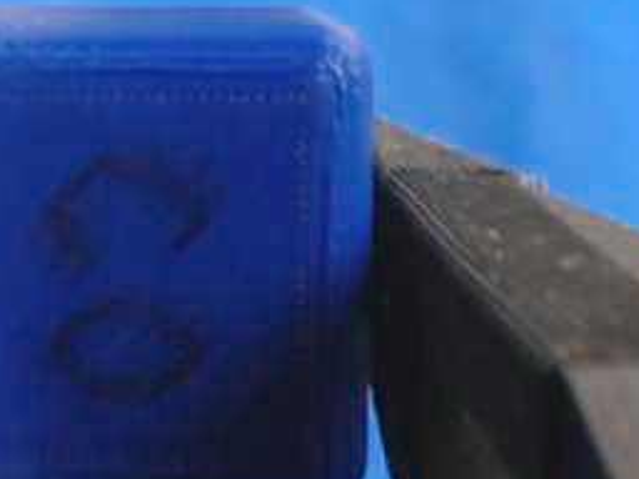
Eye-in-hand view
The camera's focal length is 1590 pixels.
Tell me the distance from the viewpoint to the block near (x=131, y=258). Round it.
13 centimetres
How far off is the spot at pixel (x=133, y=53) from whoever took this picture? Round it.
13 centimetres
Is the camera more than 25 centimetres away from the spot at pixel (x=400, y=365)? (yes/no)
no
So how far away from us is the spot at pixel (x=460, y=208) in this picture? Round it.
13 centimetres
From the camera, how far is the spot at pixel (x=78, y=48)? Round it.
13 centimetres
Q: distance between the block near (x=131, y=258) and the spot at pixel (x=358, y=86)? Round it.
2 centimetres
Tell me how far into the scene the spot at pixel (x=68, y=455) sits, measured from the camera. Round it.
13 centimetres
